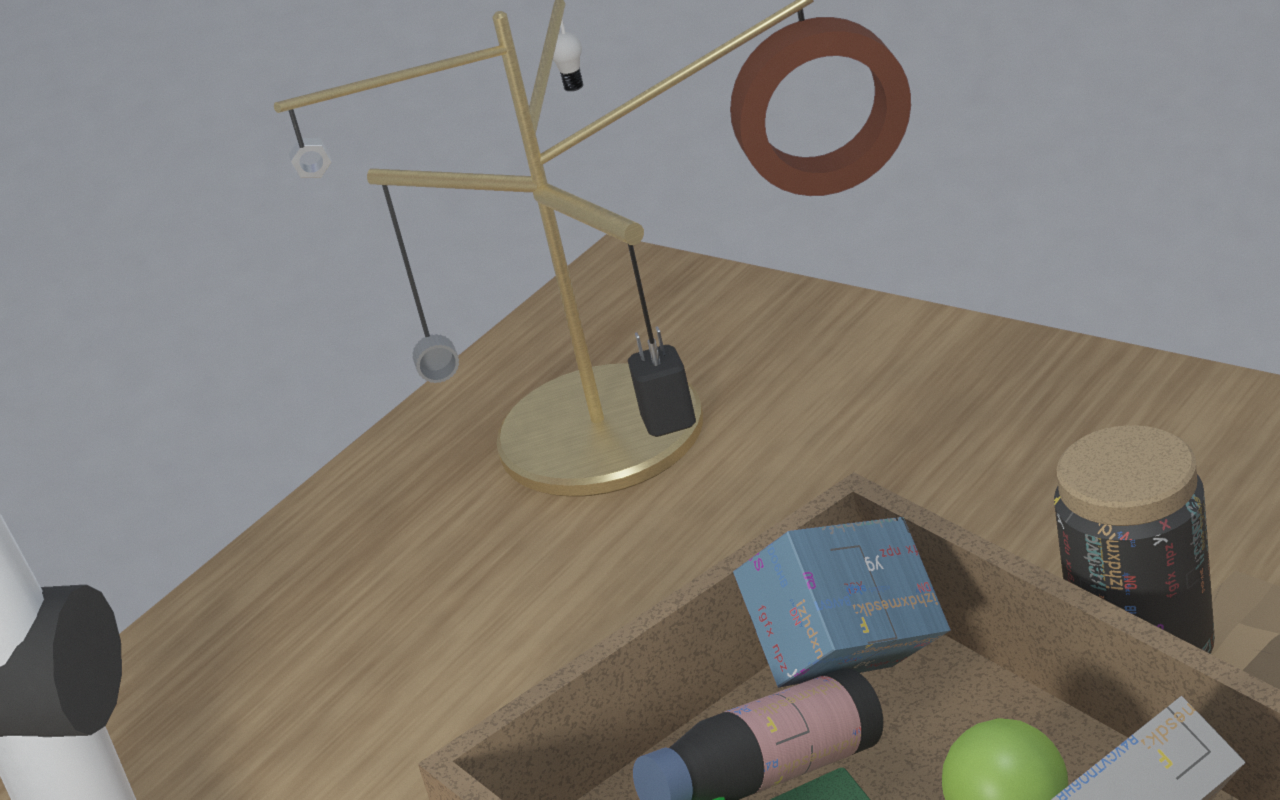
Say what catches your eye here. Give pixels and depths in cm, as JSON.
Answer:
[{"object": "jar", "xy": [1138, 528], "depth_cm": 114.9}, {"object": "bottle", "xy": [765, 741], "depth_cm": 111.8}]

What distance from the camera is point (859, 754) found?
120.4cm

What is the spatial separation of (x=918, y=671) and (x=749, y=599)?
125 mm

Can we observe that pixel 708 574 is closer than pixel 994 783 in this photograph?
No

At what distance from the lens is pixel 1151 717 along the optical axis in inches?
45.32

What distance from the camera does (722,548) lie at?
1378 mm

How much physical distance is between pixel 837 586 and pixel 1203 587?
19.1 cm

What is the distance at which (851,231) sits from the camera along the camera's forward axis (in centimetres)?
286.7

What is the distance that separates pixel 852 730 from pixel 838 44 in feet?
1.432

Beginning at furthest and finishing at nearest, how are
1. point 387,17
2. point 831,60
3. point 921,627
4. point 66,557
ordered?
point 387,17, point 831,60, point 66,557, point 921,627

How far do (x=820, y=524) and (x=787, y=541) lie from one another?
0.112 meters

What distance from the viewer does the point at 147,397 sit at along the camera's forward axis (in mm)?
2858

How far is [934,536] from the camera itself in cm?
122.9

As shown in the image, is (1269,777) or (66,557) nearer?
(1269,777)

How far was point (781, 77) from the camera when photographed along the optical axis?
1375 mm

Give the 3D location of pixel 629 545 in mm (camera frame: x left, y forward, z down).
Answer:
(6, 1398, 88)

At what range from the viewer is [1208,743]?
41.12 inches

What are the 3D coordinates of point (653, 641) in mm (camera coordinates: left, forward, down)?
(-7, 1212, 126)
